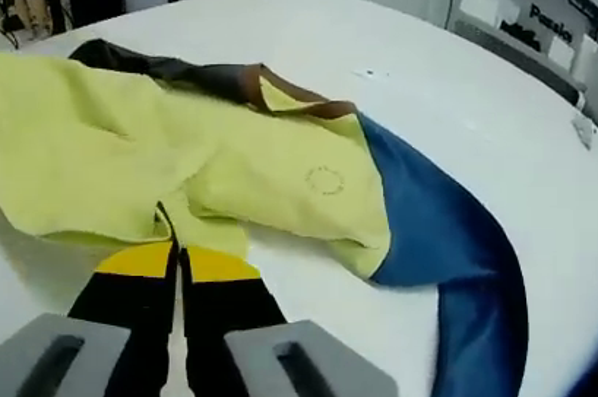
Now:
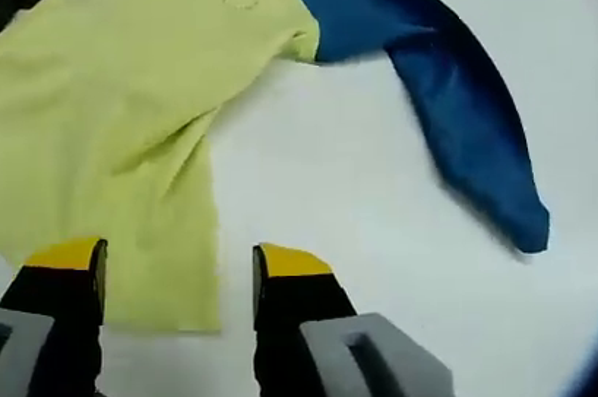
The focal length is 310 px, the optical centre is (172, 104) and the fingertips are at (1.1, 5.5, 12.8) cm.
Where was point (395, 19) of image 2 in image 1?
[460, 251]
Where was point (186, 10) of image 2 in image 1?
[267, 172]
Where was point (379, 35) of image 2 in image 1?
[440, 271]
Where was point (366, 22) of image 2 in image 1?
[433, 250]
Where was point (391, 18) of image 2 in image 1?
[457, 248]
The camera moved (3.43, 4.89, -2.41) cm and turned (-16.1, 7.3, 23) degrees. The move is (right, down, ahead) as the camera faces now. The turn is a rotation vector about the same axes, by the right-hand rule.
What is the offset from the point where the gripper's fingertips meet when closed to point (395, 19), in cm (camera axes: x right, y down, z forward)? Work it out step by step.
Match in image 1: (460, 251)
Lens distortion: too large to triangulate
Depth by eye ≈ 20.8 cm
Right of the camera ≈ 19.1 cm
Down from the camera ≈ -7.3 cm
Offset = (right, down, depth) - fingertips = (19.1, -7.3, 20.8) - (1.1, 5.5, 12.8) = (18.0, -12.8, 8.0) cm
If I closed now, would that point be between the fingertips? no
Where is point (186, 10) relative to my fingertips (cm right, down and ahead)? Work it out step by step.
Match in image 1: (267, 172)
Lens distortion: too large to triangulate
Depth by eye ≈ 28.2 cm
Right of the camera ≈ 1.3 cm
Down from the camera ≈ -8.8 cm
Offset = (right, down, depth) - fingertips = (1.3, -8.8, 28.2) - (1.1, 5.5, 12.8) = (0.2, -14.3, 15.4) cm
If I closed now, would that point be between the fingertips? no
